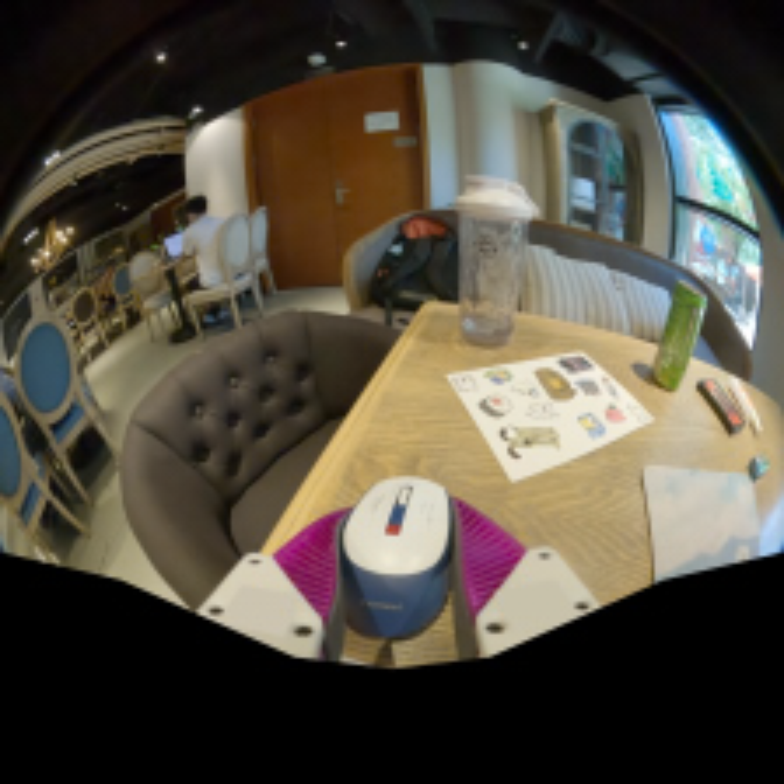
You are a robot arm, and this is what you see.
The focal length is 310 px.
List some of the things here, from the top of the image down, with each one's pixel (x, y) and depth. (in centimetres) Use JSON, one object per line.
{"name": "clear plastic tumbler", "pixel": [495, 215], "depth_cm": 28.0}
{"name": "black backpack", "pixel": [414, 271], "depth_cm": 108.5}
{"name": "striped cushion", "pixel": [554, 285], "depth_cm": 94.9}
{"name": "white sticker sheet", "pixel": [554, 411], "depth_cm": 28.4}
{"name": "brown tufted armchair", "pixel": [215, 453], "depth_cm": 48.8}

